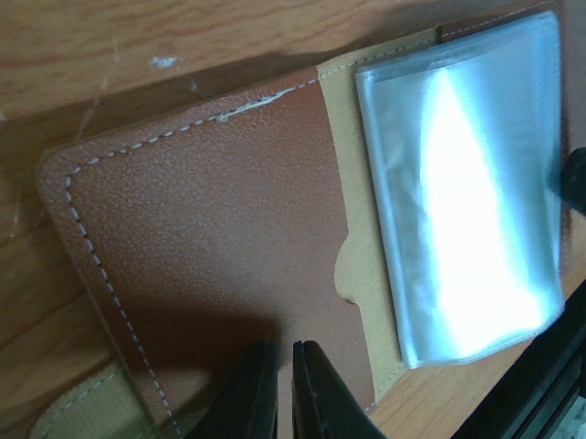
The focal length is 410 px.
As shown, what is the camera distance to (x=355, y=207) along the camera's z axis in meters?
0.106

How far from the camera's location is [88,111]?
6.7 centimetres

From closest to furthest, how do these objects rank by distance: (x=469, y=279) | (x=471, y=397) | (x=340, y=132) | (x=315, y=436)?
(x=315, y=436), (x=340, y=132), (x=469, y=279), (x=471, y=397)

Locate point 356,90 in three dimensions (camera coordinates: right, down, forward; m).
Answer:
(0.015, -0.032, 0.099)

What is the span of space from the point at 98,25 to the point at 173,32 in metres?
0.013

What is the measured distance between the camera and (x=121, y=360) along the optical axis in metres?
0.075

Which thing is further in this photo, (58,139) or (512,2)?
(512,2)

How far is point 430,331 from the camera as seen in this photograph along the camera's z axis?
0.411ft

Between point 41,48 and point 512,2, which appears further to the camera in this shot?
point 512,2

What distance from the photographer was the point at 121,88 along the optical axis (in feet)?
0.228

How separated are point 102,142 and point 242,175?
2.7 centimetres

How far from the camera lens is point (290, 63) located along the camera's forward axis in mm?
90

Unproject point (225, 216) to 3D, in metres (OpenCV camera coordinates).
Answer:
(-0.014, -0.001, 0.081)

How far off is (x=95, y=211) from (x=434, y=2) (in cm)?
10.8

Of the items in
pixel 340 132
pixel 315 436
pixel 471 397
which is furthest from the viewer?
pixel 471 397

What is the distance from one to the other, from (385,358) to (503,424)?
13.7 cm

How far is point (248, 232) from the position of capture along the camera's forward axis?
8.5 cm

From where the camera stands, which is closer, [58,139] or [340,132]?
[58,139]

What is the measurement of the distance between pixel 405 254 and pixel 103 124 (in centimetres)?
8.4

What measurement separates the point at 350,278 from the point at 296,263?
21mm

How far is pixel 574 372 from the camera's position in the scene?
270 millimetres

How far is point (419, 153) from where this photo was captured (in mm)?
103

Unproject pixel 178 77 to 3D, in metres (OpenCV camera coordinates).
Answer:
(-0.022, -0.027, 0.075)
